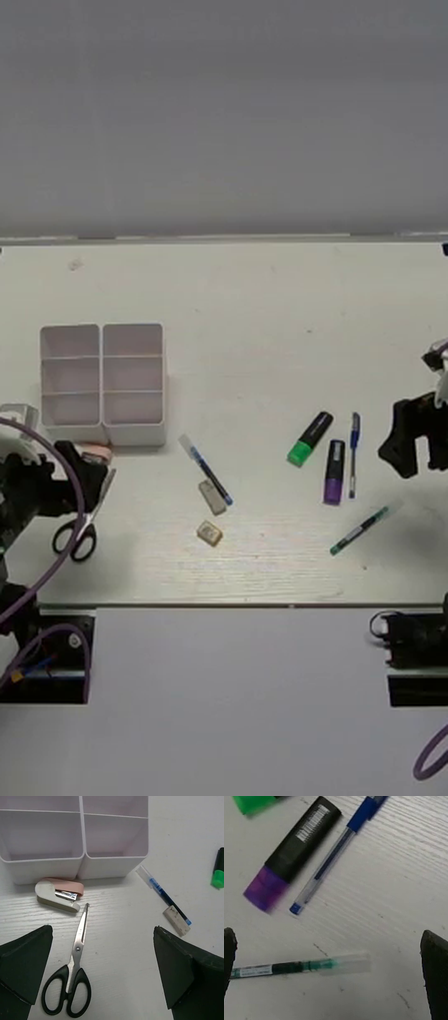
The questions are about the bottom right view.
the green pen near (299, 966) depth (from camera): 11.0 in.
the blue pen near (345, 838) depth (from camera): 10.7 in.
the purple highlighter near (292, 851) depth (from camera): 10.5 in.
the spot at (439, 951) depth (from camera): 4.8 in.
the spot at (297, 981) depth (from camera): 11.3 in.
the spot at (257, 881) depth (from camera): 10.8 in.
